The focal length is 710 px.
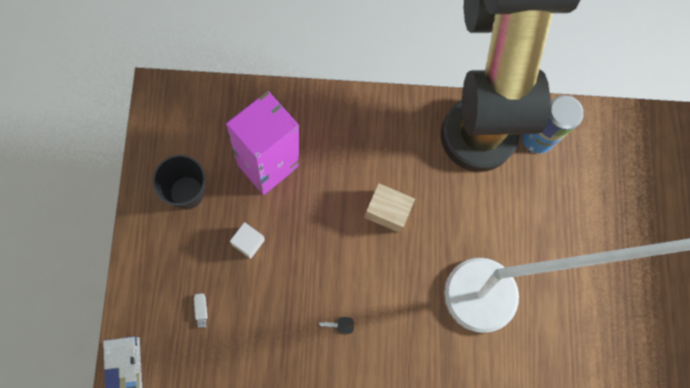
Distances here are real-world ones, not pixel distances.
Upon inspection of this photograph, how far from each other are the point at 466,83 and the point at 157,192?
48.3cm

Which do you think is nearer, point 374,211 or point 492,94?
point 492,94

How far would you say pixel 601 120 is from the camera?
3.982ft

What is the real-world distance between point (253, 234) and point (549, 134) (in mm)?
479

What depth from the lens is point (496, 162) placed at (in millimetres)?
1146

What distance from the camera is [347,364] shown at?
3.576ft

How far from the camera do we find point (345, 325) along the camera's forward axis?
1.100 m

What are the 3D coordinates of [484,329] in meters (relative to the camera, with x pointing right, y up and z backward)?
(0.212, -0.206, -1.100)

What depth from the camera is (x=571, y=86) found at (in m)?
2.124

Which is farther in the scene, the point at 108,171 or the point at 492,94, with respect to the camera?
the point at 108,171

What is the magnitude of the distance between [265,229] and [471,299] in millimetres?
338

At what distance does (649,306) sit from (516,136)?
33.7 centimetres

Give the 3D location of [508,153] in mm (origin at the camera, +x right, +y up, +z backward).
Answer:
(262, 65, -1151)

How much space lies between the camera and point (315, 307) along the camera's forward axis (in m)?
1.107

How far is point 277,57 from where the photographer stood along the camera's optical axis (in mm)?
2084

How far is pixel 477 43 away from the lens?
213.7 centimetres

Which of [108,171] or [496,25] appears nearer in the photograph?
[496,25]
